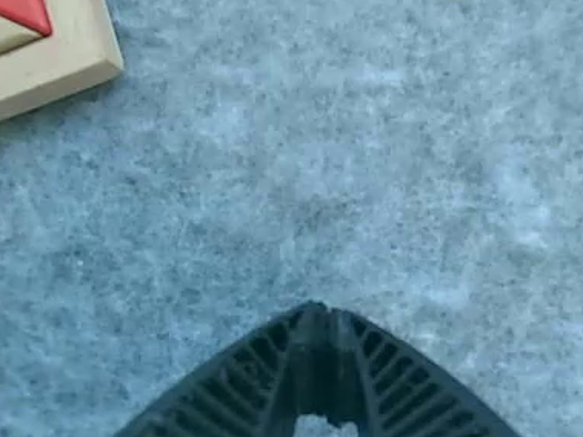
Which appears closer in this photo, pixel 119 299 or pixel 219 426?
pixel 219 426

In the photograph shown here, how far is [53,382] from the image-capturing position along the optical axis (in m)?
0.148

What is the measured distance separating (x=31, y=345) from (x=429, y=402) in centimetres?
8.9

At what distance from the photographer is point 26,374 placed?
14.9cm

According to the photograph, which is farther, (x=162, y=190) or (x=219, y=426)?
(x=162, y=190)

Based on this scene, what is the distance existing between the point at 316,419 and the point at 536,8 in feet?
0.310

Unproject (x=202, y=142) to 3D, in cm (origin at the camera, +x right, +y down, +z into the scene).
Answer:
(-1.9, -1.6, 14.8)

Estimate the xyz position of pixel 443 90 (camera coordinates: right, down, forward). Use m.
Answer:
(0.031, -0.027, 0.140)

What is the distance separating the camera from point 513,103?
0.137 m

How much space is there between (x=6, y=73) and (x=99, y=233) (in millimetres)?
37

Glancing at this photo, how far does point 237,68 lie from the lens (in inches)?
5.86

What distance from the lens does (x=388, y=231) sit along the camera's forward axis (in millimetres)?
139

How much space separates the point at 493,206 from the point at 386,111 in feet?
0.096

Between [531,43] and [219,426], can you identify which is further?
[531,43]

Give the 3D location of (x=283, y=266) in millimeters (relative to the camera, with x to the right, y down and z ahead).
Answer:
(-1, 10, 142)

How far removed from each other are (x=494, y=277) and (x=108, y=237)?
0.261 feet

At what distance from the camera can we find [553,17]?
0.137m

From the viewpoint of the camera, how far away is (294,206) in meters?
0.143

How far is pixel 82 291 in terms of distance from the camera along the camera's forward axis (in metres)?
0.149

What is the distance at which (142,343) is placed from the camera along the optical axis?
5.73 inches
